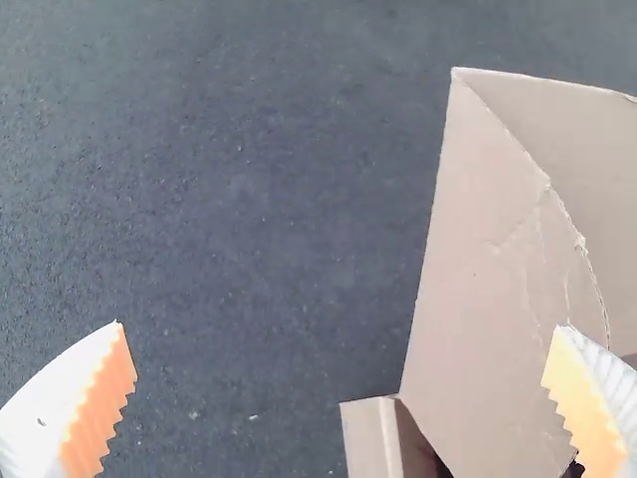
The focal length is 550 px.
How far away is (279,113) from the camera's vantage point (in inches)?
13.39

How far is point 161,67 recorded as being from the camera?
33.5 centimetres

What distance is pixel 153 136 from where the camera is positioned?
31.7cm

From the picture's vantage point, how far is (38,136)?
301 mm

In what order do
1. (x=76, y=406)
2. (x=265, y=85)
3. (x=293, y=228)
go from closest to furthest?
(x=76, y=406), (x=293, y=228), (x=265, y=85)

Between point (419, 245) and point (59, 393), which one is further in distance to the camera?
point (419, 245)

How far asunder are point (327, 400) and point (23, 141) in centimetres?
25.5

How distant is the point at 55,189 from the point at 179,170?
0.272 ft

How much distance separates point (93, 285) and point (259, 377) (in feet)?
0.355

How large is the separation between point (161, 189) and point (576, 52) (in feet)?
1.210

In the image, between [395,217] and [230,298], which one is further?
[395,217]

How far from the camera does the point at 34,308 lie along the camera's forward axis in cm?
26.9

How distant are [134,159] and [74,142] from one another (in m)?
0.047

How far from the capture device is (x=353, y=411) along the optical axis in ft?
0.836

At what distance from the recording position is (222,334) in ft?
0.949

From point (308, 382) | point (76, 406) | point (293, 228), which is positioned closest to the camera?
point (76, 406)

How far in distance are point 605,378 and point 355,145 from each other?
263 mm

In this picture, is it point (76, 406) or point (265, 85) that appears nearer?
point (76, 406)

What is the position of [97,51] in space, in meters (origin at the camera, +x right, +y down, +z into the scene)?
(-0.175, -0.140, 0.330)

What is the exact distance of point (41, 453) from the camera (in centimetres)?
7.7

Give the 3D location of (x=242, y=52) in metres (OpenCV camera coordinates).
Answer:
(-0.069, -0.135, 0.351)

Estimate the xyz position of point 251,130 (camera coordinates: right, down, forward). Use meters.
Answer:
(-0.057, -0.073, 0.332)

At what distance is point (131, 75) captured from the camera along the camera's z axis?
328mm
